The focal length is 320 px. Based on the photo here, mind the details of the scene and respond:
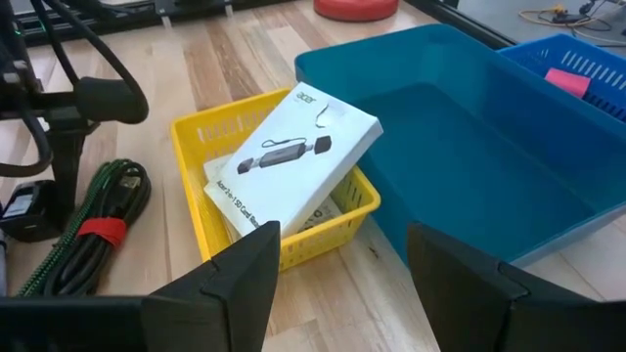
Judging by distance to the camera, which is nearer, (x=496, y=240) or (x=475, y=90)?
(x=496, y=240)

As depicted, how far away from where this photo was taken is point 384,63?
14.15 inches

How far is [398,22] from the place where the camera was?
0.524 metres

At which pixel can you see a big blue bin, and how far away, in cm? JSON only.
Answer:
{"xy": [469, 127], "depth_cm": 33.8}

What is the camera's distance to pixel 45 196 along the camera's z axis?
0.251 meters

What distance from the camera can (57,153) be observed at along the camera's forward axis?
0.239 metres

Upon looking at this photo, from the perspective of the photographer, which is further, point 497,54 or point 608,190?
point 497,54

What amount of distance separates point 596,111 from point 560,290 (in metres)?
0.260

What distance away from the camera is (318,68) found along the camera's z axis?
0.330 meters

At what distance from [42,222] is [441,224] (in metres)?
0.314

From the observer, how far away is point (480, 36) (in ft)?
1.502

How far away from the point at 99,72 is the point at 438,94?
0.457 meters

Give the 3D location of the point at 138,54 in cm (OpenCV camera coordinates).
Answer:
(-26.4, -18.9, 47.6)

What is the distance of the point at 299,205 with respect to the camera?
204mm

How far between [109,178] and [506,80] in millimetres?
378

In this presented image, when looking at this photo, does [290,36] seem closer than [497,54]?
No

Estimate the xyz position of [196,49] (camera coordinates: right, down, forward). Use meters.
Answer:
(-0.179, -0.197, 0.480)

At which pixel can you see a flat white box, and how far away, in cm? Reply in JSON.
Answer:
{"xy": [292, 155], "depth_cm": 22.7}

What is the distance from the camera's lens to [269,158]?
0.236 meters
